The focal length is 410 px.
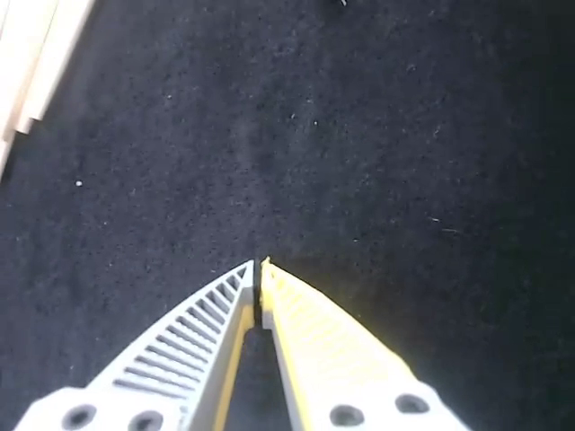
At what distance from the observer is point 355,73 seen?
5.56 inches

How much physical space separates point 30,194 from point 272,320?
10.8cm

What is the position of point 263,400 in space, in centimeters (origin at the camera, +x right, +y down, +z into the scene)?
(-0.5, 6.3, 13.6)

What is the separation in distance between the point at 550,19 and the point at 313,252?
0.110 m

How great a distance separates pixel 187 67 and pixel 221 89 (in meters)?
0.016

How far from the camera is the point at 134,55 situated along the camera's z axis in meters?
0.153

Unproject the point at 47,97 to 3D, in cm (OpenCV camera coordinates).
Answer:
(-8.8, -4.3, 15.6)

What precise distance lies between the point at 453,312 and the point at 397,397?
0.219ft

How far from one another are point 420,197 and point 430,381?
0.058 m

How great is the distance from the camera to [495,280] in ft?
0.428

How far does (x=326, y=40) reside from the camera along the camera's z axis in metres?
0.143

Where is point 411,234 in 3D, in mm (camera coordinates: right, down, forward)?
(44, 8, 135)

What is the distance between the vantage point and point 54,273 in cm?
15.1

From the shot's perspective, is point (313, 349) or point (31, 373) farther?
point (31, 373)

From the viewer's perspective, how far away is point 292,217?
140 millimetres

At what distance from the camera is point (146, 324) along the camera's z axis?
145 mm

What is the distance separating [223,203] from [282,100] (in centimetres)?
4.2

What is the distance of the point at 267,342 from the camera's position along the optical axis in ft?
0.429

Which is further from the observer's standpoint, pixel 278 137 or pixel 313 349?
pixel 278 137

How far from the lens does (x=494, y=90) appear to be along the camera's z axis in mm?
135

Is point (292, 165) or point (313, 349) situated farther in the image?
point (292, 165)
